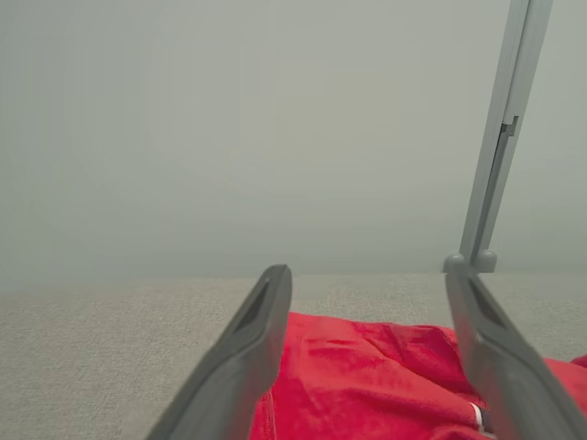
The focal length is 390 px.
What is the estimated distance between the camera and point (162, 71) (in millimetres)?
618

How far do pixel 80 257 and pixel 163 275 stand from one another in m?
0.137

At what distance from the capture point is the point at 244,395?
72 millimetres

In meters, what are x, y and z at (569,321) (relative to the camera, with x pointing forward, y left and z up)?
(0.323, -0.261, -0.097)

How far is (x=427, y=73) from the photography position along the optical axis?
23.59 inches

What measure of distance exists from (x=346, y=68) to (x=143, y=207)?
39.6 cm

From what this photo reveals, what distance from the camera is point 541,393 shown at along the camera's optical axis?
57 mm

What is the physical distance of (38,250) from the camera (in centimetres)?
74.3

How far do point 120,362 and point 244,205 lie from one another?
0.405 meters

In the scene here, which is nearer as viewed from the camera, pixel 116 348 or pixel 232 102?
pixel 116 348

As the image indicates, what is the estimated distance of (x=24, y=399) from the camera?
29.4 cm

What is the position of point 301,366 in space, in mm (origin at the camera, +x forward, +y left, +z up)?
(265, -5, -100)

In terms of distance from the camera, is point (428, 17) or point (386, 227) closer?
point (428, 17)

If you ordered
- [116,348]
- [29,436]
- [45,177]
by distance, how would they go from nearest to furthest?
[29,436], [116,348], [45,177]

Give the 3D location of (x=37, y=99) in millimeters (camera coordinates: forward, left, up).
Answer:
(641, 358, 170)

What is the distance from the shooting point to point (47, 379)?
31.1 cm

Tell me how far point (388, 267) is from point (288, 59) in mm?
404

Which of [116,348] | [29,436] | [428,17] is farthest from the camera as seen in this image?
[428,17]

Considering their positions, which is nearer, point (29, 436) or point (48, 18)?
point (29, 436)

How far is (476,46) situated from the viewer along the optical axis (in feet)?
1.899

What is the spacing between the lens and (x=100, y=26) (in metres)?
0.598

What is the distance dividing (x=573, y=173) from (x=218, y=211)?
65.3cm

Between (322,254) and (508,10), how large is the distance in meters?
0.503
